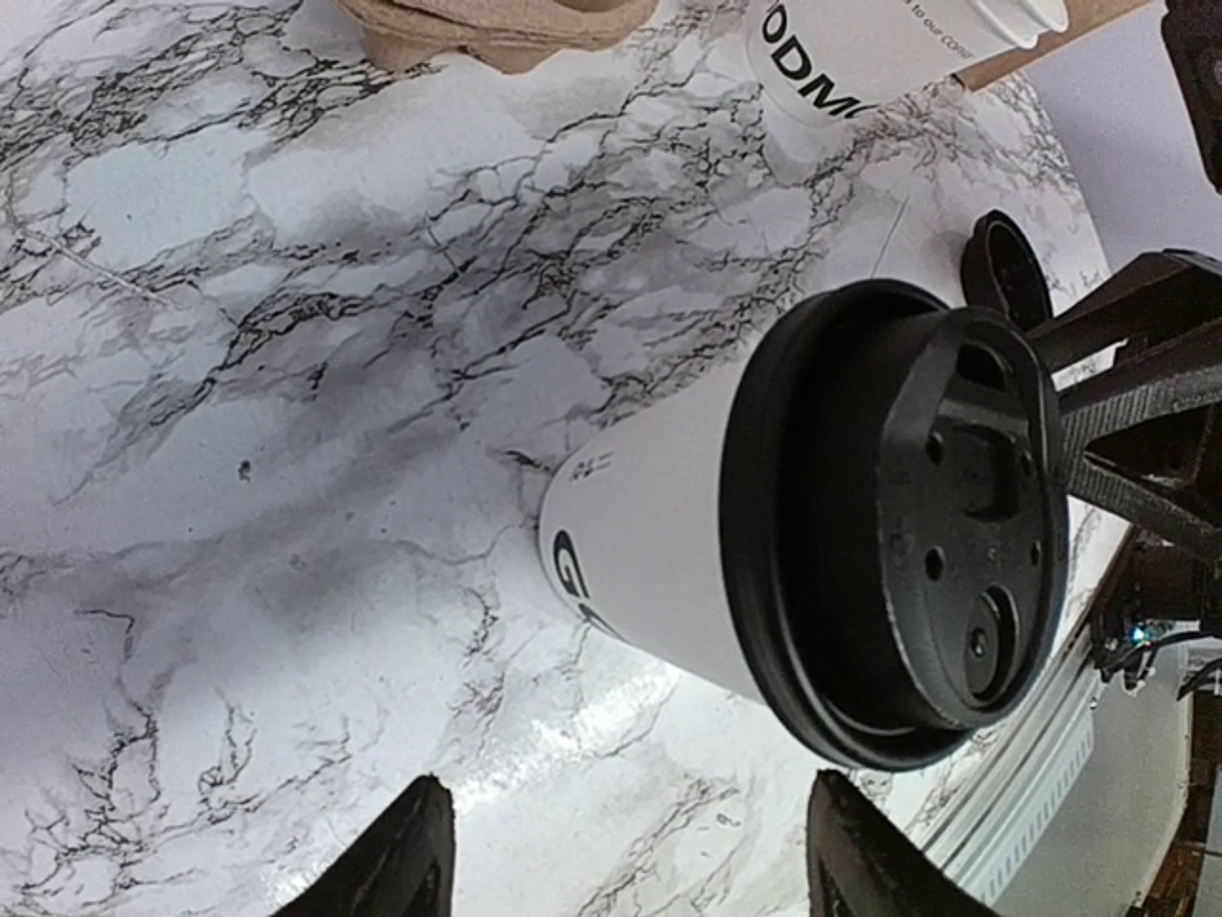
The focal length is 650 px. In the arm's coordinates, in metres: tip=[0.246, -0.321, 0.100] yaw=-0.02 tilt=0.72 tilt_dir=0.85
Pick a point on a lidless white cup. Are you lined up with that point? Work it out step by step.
Lidless white cup: pixel (833, 58)
Spot straight below the gripper: (471, 688)
Error right in the picture ≈ 0.127 m
Error up in the picture ≈ 0.232 m
Picture right, in the arm's axes = (cos(yaw), sin(yaw)) = (cos(-0.02), sin(-0.02)) = (1.000, -0.020)
Picture up, in the arm's axes = (-sin(yaw), cos(yaw)) = (0.020, 1.000)
Move = error right * picture right + error up * picture up = 0.127 * (1.000, -0.020) + 0.232 * (0.020, 1.000) = (0.132, 0.229) m
Target = tip + move = (0.246, -0.321) + (0.132, 0.229) = (0.378, -0.092) m
Length of the move = sqrt(0.132^2 + 0.229^2) = 0.264 m
Lined up (within 0.02 m)? 0.264 >= 0.02, so no
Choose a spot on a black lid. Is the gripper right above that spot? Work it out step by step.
Black lid: pixel (898, 514)
Spot straight below the gripper: (471, 688)
Error right in the picture ≈ 0.025 m
Error up in the picture ≈ 0.046 m
Picture right, in the arm's axes = (cos(yaw), sin(yaw)) = (cos(-0.02), sin(-0.02)) = (1.000, -0.020)
Picture up, in the arm's axes = (-sin(yaw), cos(yaw)) = (0.020, 1.000)
Move = error right * picture right + error up * picture up = 0.025 * (1.000, -0.020) + 0.046 * (0.020, 1.000) = (0.026, 0.045) m
Target = tip + move = (0.246, -0.321) + (0.026, 0.045) = (0.272, -0.276) m
Length of the move = sqrt(0.026^2 + 0.045^2) = 0.052 m
Lined up (within 0.02 m)? 0.052 >= 0.02, so no
